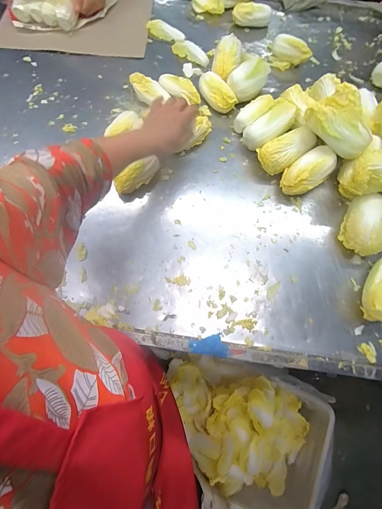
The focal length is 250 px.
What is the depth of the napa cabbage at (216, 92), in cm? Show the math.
Edges: (201, 75), (231, 110)
Real size ≈ 11.9 cm
Size in pixels = √((231 − 201)² + (110 − 75)²) = 46 px
Distance = focal length × real size ÷ size in pixels = 250 × 11.9 ÷ 46 = 64.7 cm
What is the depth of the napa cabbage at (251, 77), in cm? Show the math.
Edges: (234, 94), (268, 63)
Real size ≈ 11.9 cm
Size in pixels = √((268 − 234)² + (94 − 63)²) = 46 px
Distance = focal length × real size ÷ size in pixels = 250 × 11.9 ÷ 46 = 64.7 cm
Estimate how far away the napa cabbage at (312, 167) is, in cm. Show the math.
Edges: (282, 191), (335, 153)
Real size ≈ 15.0 cm
Size in pixels = √((335 − 282)² + (191 − 153)²) = 65 px
Distance = focal length × real size ÷ size in pixels = 250 × 15.0 ÷ 65 = 57.7 cm
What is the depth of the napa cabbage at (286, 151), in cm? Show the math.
Edges: (261, 167), (314, 133)
Real size ≈ 14.6 cm
Size in pixels = √((314 − 261)² + (167 − 133)²) = 63 px
Distance = focal length × real size ÷ size in pixels = 250 × 14.6 ÷ 63 = 57.9 cm
